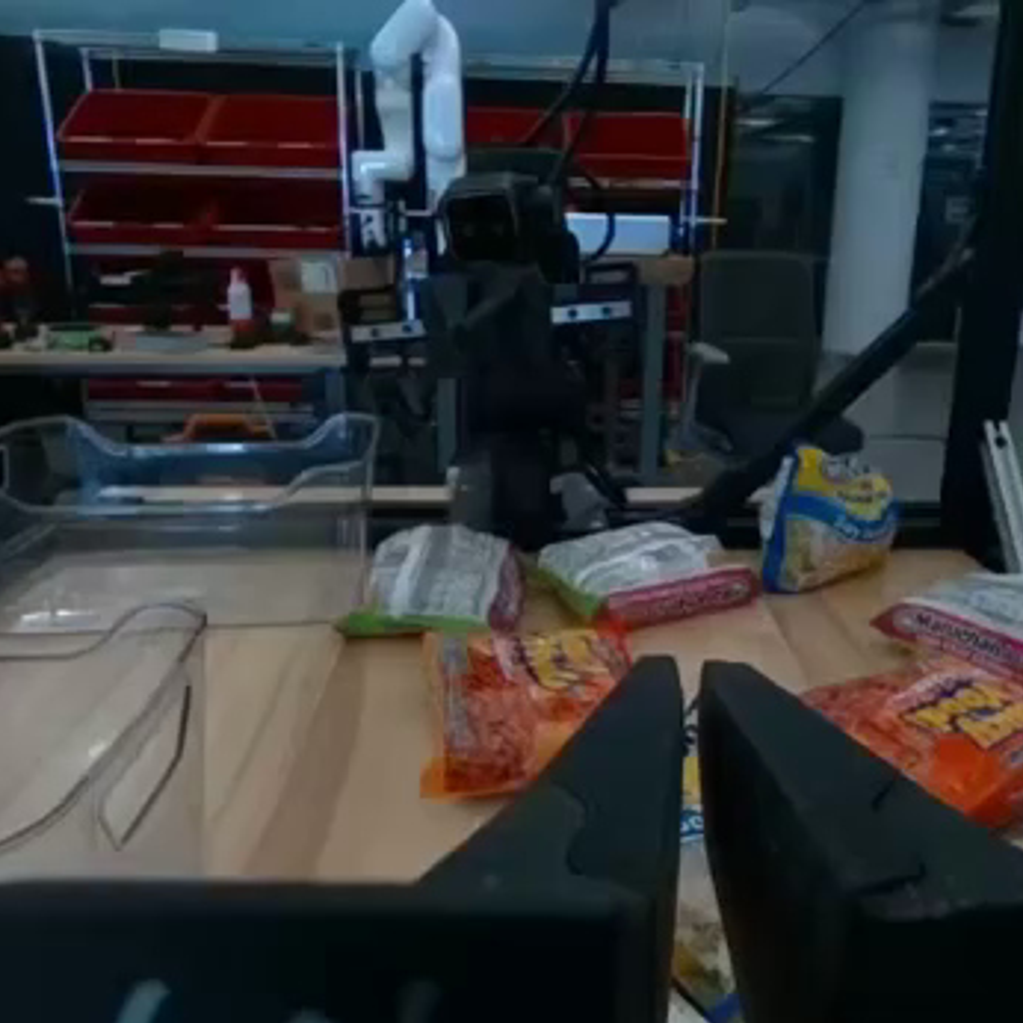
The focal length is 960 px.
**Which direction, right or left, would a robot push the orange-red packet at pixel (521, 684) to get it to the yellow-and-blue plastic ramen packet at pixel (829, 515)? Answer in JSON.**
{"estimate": "right"}

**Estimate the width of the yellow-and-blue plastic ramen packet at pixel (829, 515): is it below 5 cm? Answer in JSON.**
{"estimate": false}

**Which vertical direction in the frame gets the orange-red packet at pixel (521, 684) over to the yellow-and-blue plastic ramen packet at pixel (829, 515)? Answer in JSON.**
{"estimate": "up"}

